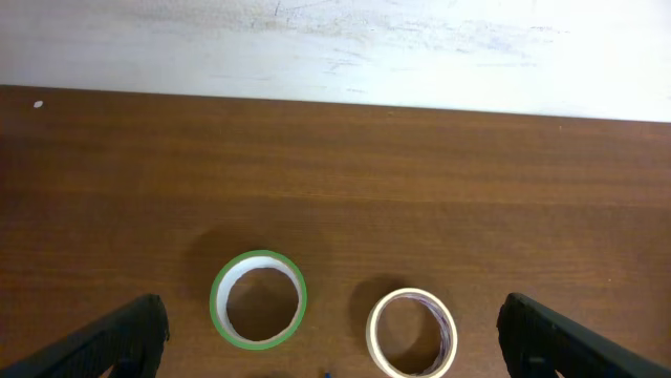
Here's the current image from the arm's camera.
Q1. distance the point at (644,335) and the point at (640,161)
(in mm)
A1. 257 millimeters or so.

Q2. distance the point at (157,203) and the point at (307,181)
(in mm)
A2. 178 millimeters or so.

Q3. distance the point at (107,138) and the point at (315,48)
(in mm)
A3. 282 millimeters or so.

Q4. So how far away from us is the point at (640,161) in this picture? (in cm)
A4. It's roughly 50.2 centimeters from the lens.

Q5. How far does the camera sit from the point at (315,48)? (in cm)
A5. 40.1 centimeters.

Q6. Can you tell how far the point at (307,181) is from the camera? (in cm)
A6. Roughly 42.9 centimeters.

